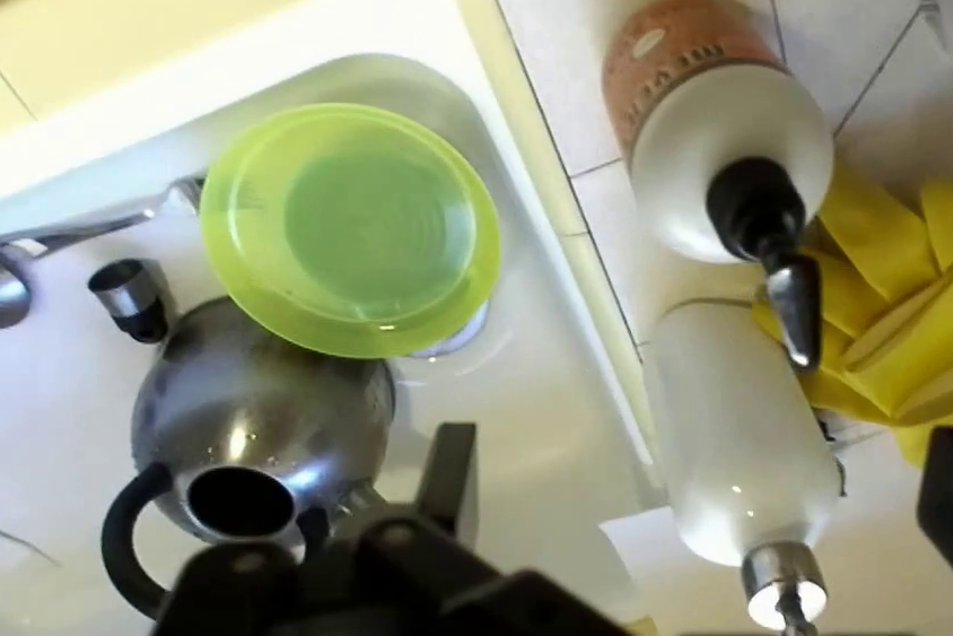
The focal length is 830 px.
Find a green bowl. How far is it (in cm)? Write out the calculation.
Pixel: (355, 228)
Opposite edges: (201, 231), (499, 231)
Apparent size = 499 − 201 = 298 px
Actual size ≈ 18.3 cm
Depth = focal length × actual size / apparent size = 830 × 18.3 / 298 = 51.0 cm
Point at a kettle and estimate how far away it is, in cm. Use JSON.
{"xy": [264, 410], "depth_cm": 58.5}
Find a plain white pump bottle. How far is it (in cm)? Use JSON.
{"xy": [750, 432], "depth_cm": 36.5}
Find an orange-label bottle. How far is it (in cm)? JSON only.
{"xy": [681, 70], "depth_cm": 27.6}
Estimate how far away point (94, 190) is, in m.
0.563
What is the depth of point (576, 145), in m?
0.387
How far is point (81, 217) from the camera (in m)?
0.577
